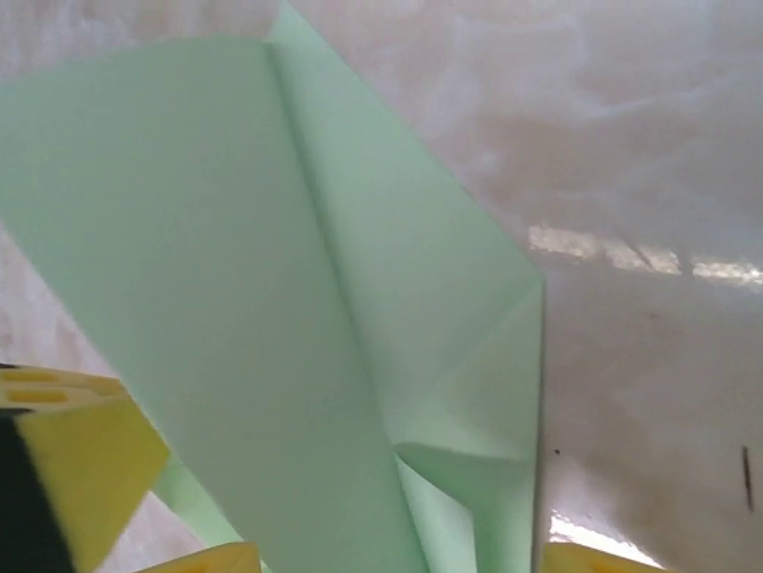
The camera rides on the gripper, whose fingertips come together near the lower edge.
how far up or down should you move the gripper, in its own frame, to line up on the plane @ (267, 290)? I need it in inches.
Around 1.1 inches up, I think.
Is the plane @ (267, 290) on the gripper's right or left side?
Going by the photo, left.
If the hand keeps moving straight where it points, how far until the fingertips are level with the plane @ (267, 290)? I need it in inches.
Close to 2.1 inches.
